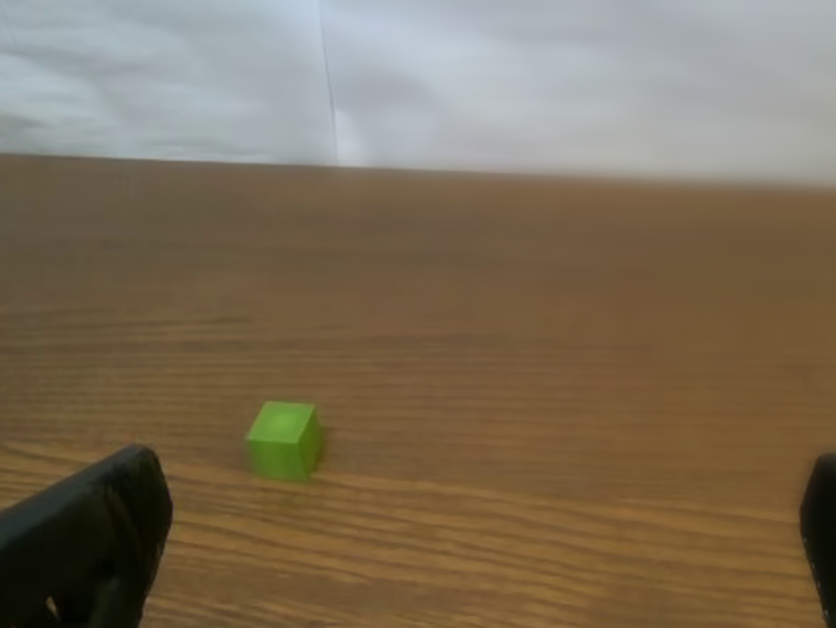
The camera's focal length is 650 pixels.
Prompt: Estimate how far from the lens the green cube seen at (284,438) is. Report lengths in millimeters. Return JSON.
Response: {"estimate_mm": 304}

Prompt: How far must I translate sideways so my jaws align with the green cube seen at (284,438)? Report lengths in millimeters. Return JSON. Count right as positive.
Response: {"right_mm": -95}

